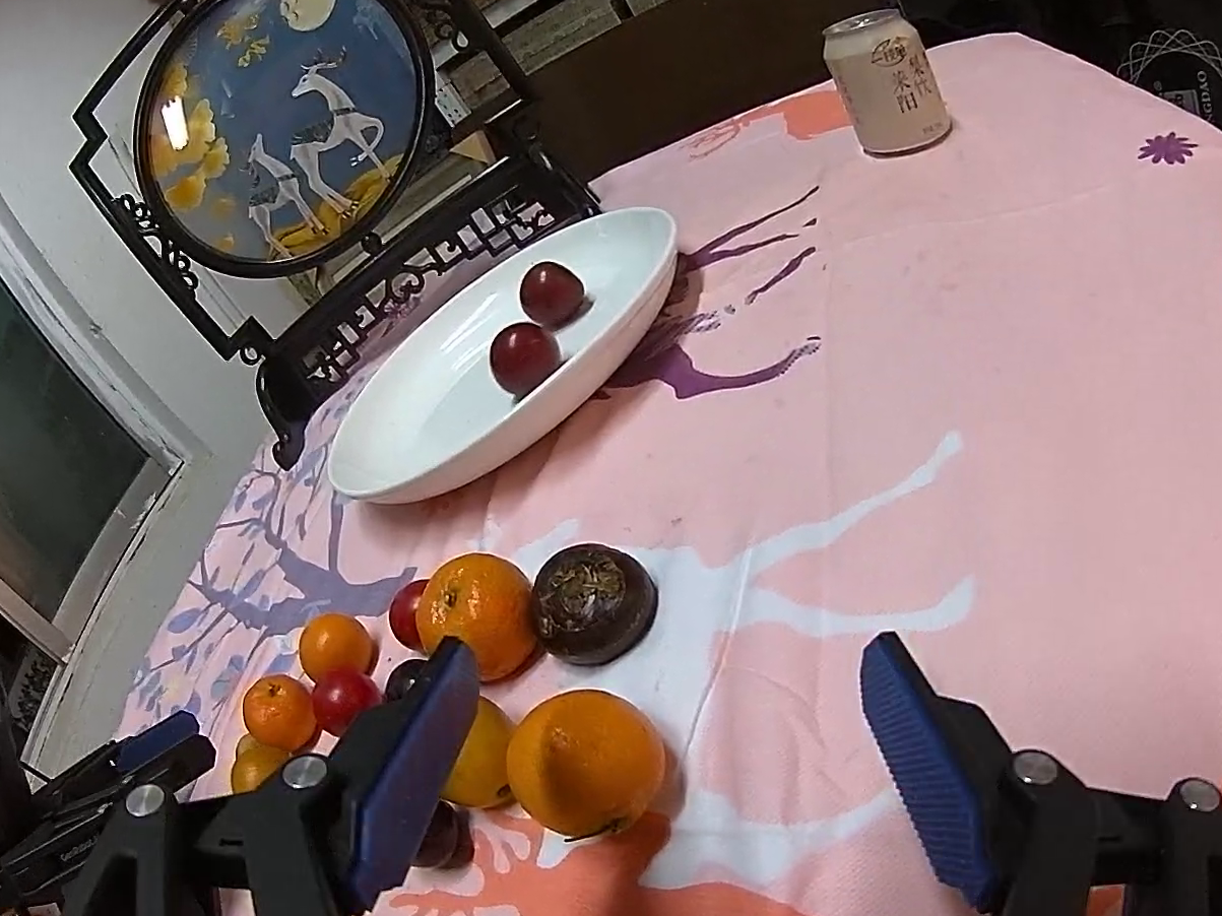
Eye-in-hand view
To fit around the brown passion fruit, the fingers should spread 4 centimeters.
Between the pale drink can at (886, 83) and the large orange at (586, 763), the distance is 38 centimeters.
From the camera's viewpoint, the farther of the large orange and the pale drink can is the pale drink can.
